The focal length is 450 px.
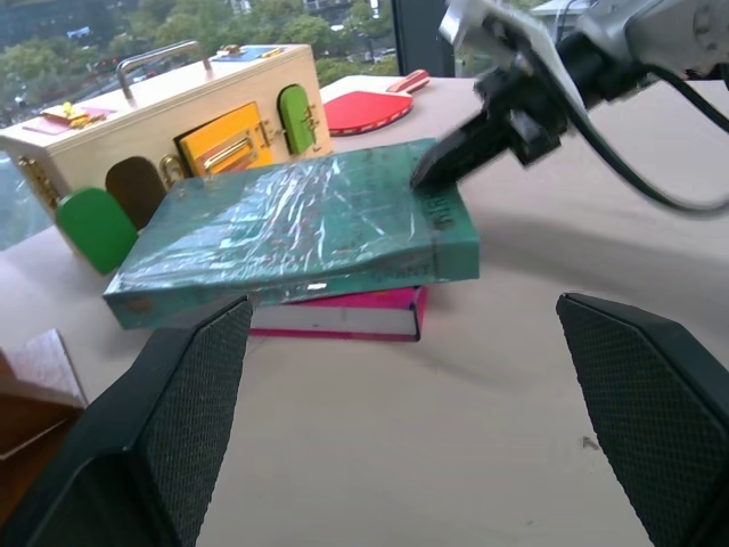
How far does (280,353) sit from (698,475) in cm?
24.7

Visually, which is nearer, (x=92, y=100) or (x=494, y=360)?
(x=494, y=360)

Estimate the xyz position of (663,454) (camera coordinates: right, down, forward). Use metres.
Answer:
(0.045, 0.027, 0.067)

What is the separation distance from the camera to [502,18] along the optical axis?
23.3 cm

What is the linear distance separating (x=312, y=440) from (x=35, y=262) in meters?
0.368

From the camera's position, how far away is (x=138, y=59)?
39.2cm

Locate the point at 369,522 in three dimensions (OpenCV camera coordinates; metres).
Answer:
(0.002, 0.108, 0.194)

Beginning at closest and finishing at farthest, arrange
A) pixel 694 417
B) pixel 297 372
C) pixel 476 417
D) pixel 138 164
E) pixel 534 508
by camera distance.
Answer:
pixel 694 417 < pixel 534 508 < pixel 476 417 < pixel 297 372 < pixel 138 164

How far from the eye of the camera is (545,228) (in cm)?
34.9

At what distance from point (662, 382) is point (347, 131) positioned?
55.2cm

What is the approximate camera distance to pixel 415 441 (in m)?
0.223

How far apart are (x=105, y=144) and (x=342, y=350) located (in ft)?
0.791

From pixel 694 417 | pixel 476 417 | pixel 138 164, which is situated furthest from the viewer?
pixel 138 164

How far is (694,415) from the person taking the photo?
61mm

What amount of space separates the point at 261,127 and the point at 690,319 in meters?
0.386

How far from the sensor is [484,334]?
27.4 cm

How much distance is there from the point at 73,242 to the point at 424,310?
0.264 metres

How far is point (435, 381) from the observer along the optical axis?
0.252m

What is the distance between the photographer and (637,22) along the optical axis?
246 mm

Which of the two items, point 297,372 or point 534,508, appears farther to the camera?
point 297,372

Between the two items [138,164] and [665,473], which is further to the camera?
[138,164]

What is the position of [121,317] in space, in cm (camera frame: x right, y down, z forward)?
(-15.3, 2.6, 28.0)

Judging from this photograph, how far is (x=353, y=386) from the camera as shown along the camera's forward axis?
257 mm
